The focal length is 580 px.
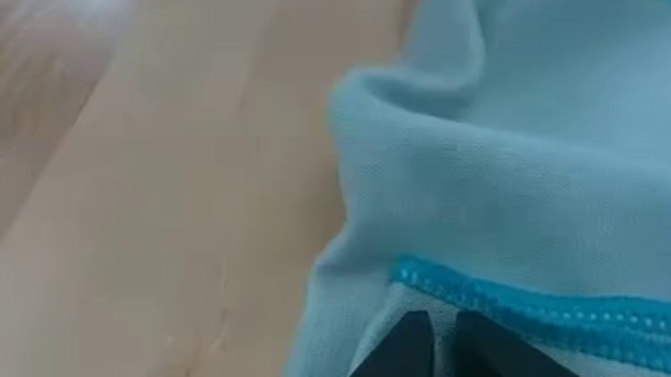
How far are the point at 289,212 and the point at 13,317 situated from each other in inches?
2.32

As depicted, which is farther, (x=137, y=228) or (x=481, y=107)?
(x=481, y=107)

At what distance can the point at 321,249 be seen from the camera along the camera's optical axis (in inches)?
4.90

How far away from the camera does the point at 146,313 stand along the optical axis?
0.385 ft

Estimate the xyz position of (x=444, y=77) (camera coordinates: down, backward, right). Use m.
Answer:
(-0.030, -0.159, 0.030)

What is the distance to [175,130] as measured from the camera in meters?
0.15

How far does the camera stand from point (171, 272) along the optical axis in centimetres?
12.4

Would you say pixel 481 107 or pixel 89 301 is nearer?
pixel 89 301

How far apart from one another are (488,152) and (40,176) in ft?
0.35

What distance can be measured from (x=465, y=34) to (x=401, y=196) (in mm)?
68

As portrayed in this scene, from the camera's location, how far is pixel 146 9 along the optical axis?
19.8 centimetres

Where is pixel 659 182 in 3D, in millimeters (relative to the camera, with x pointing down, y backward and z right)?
(-2, -124, 73)

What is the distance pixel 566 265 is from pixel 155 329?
0.276ft

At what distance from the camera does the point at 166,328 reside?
4.52 inches

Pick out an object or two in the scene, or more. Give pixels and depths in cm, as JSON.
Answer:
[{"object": "teal hem", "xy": [477, 290], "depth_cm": 11.2}]

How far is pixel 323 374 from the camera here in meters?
0.10

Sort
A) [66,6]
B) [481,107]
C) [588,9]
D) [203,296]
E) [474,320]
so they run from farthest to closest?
1. [66,6]
2. [588,9]
3. [481,107]
4. [203,296]
5. [474,320]

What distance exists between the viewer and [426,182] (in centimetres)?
12.6
